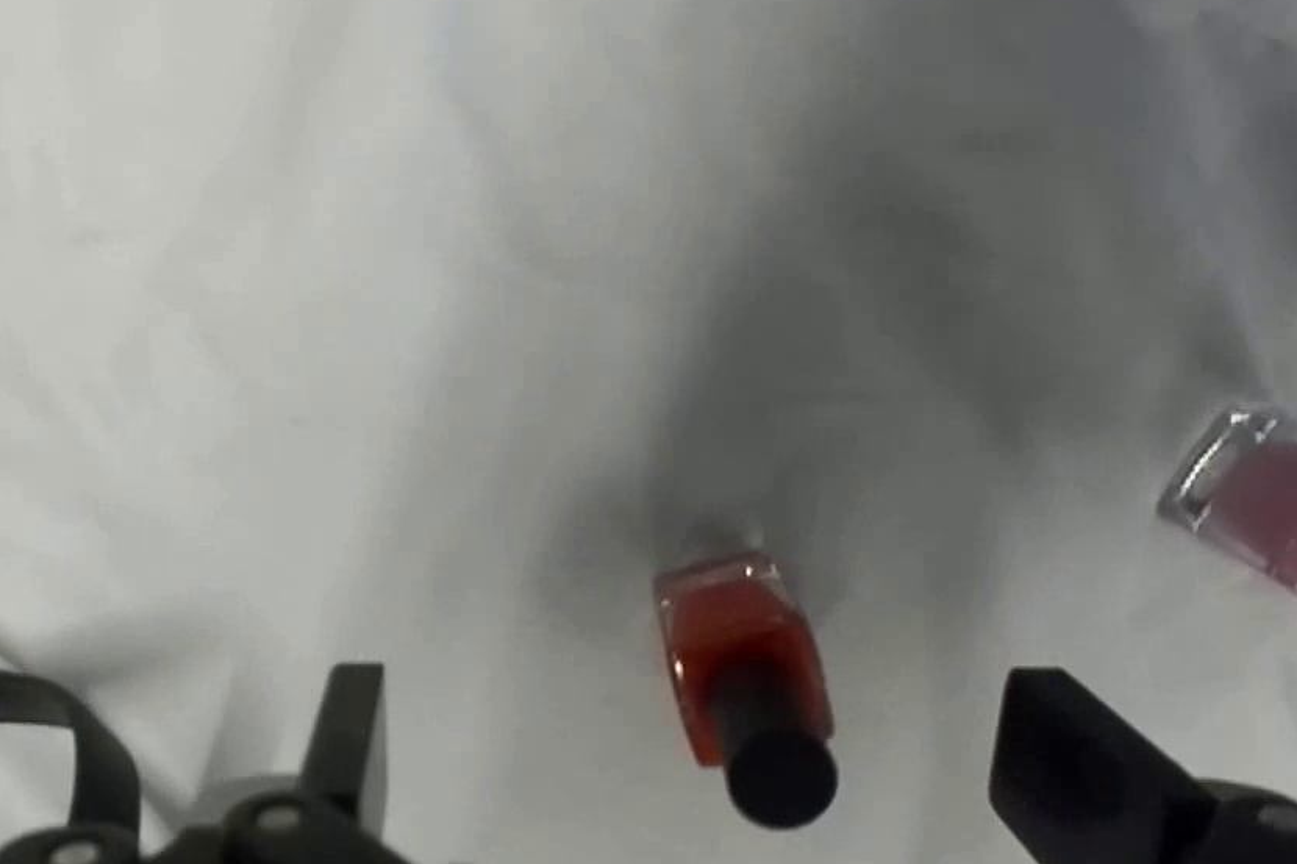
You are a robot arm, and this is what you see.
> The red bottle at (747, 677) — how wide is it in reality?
approximately 1.1 inches
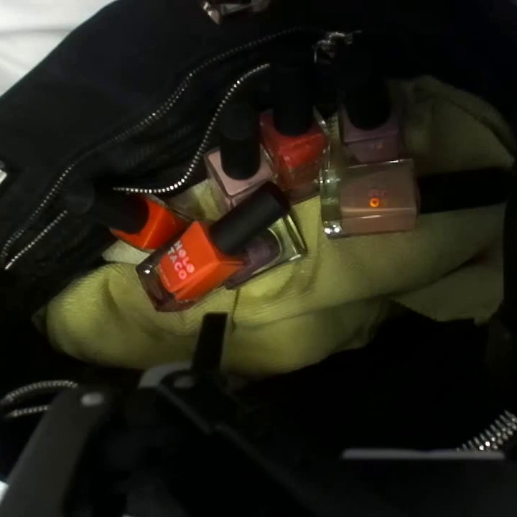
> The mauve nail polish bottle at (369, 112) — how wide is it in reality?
approximately 0.8 inches
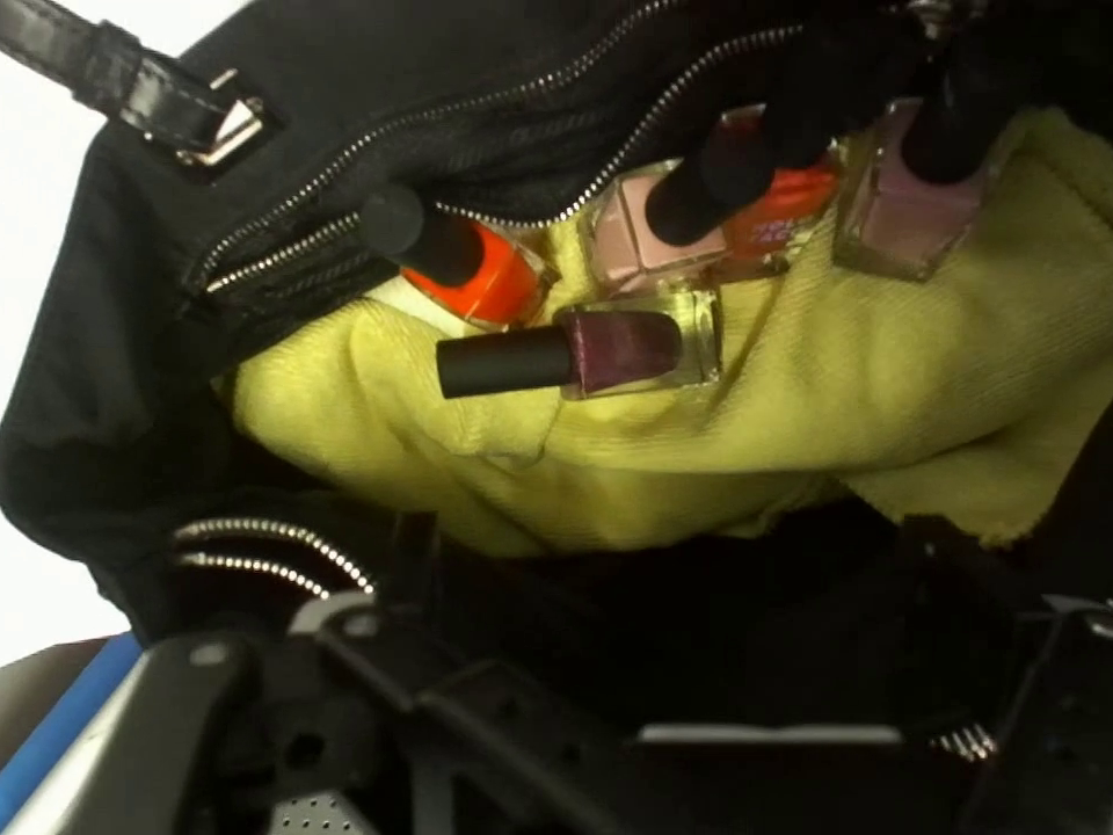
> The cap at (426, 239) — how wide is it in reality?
approximately 0.5 inches
